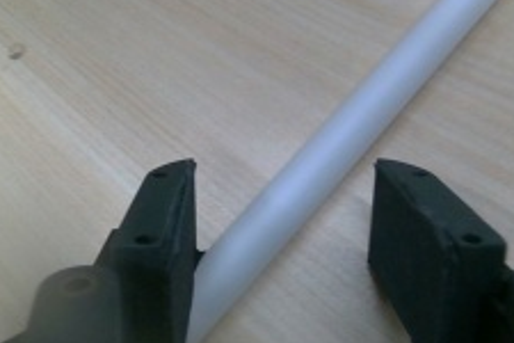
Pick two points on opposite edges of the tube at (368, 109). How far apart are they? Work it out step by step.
Actual span ≈ 1.2 cm
Edge pixels: (352, 95), (386, 125)
Span in the image = √((386 − 352)² + (125 − 95)²) = 45 px
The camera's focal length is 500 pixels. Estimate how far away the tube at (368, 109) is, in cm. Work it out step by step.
Distance from the camera = focal length × actual span / span in the image = 500 × 1.2 / 45 = 13.3 cm
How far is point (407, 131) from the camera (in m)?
0.125
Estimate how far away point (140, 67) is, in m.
0.147
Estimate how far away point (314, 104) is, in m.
0.133
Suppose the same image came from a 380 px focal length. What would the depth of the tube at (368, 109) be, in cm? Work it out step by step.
Distance from the camera = focal length × actual span / span in the image = 380 × 1.2 / 45 = 10.1 cm
